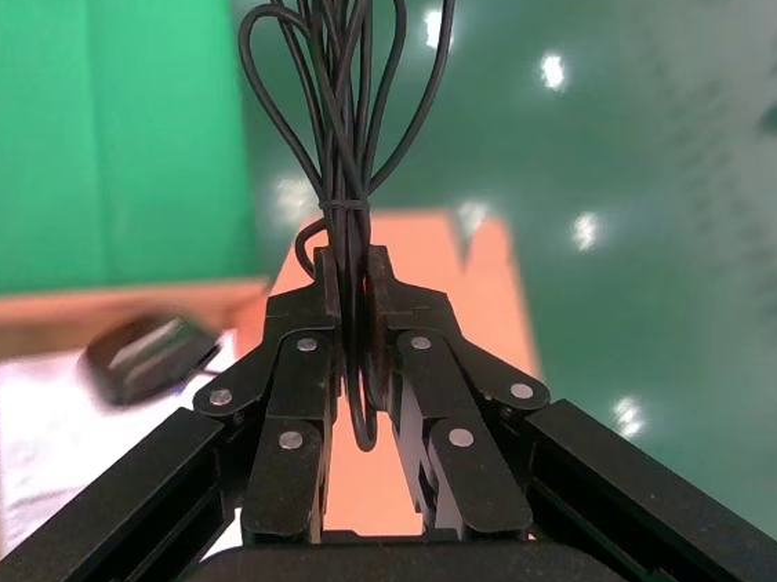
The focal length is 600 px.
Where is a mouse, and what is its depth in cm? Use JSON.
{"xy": [141, 359], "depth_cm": 32.7}
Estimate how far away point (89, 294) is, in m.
0.329
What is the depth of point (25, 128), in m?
0.351
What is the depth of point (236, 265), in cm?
41.0
